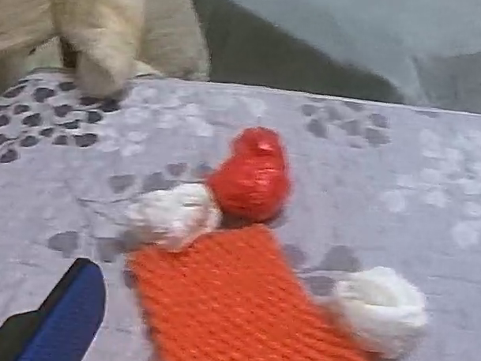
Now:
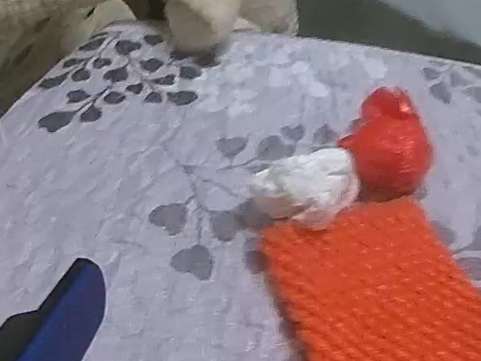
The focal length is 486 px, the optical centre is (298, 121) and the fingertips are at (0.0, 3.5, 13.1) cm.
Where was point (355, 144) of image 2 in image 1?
[217, 180]
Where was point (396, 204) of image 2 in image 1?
[248, 230]
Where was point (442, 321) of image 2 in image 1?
[277, 329]
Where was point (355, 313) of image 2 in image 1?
[200, 321]
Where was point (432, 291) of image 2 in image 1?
[271, 304]
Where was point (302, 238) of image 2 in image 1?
[163, 260]
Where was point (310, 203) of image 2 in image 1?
[166, 230]
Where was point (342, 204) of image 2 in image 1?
[200, 231]
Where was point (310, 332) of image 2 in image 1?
[163, 335]
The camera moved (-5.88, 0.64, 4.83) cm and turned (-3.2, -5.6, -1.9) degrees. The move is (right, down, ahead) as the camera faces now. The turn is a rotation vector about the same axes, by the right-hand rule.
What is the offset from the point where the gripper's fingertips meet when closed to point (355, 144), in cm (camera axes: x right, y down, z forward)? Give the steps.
Same point in image 1: (217, 180)
Lens distortion: small
Corrected for the turn = (217, 180) rotated by (3.2, 5.6, 1.9) degrees = (264, 150)
Shift in x = 264 − 355 = -91 px
Pixels from centre = 264 − 298 = -34 px
Depth = (focal length × move right − pixels from centre × move ahead) / shift = (486 × (-5.88) − (-34) × 4.83) / (-91) = (-2857.68 − (-164.22)) / (-91) = -2693.46 / (-91) = 29.6 cm
Right of the camera = (x − centre x) × depth / focal length = (355 − 298) × 29.6 / 486 = 3.5 cm
Down from the camera = (y − centre y) × depth / focal length = (144 − 121) × 29.6 / 486 = 1.4 cm
From the fingertips = (right, down, depth) − fingertips = (3.5, 1.4, 29.6) − (0.0, 3.5, 13.1) = (3.5, -2.1, 16.5) cm
If I closed now, would that point be between the fingertips? no
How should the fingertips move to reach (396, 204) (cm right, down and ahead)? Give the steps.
Same point in image 1: (248, 230)
Lens distortion: small
Corrected for the turn = (248, 230) rotated by (3.2, 5.6, 1.9) degrees = (293, 200)
Shift in x = 293 − 396 = -103 px
Pixels from centre = 293 − 298 = -5 px
Depth = (focal length × move right − pixels from centre × move ahead) / shift = (486 × (-5.88) − (-5) × 4.83) / (-103) = (-2857.68 − (-24.15)) / (-103) = -2833.53 / (-103) = 27.5 cm
Right of the camera ≈ 5.7 cm
Down from the camera ≈ 4.8 cm
From the fingertips = (right, down, depth) − fingertips = (5.7, 4.8, 27.5) − (0.0, 3.5, 13.1) = (5.7, 1.3, 14.4) cm
If I closed now, would that point be between the fingertips? no
